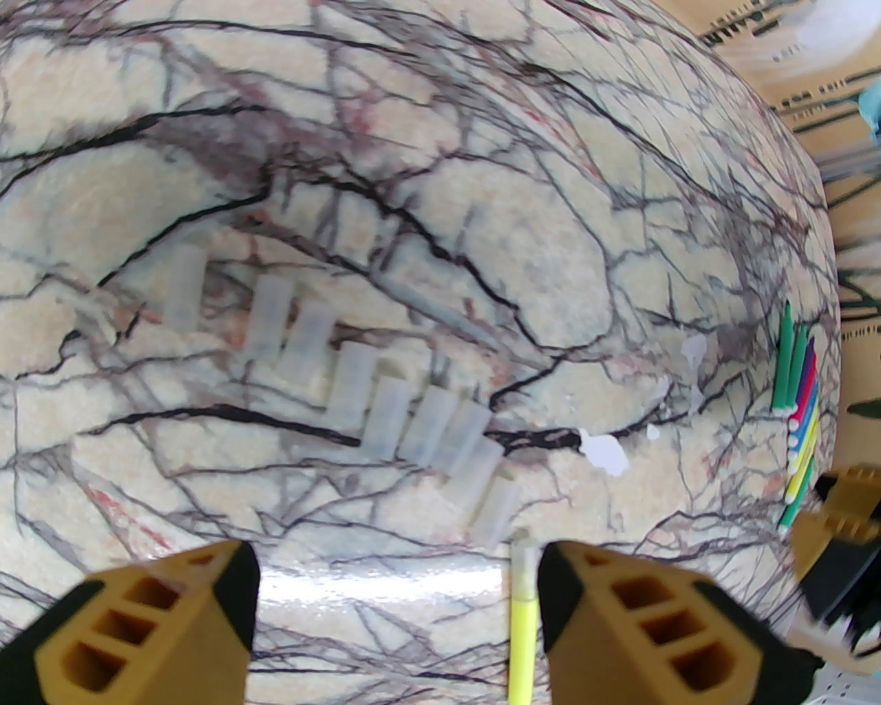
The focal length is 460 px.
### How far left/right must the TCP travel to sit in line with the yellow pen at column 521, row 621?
7.6 centimetres right.

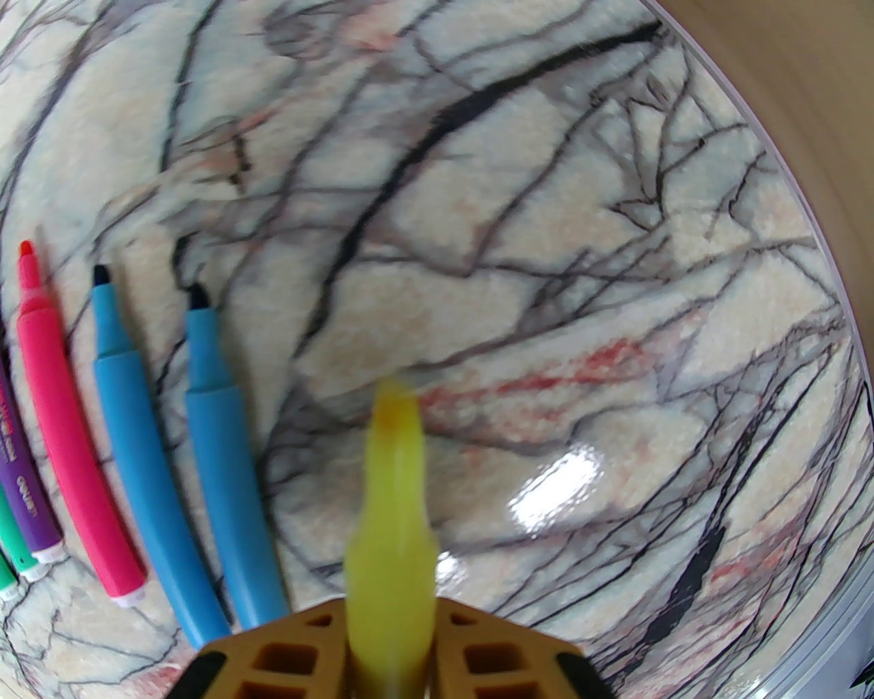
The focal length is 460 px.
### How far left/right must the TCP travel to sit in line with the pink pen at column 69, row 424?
9.9 centimetres left.

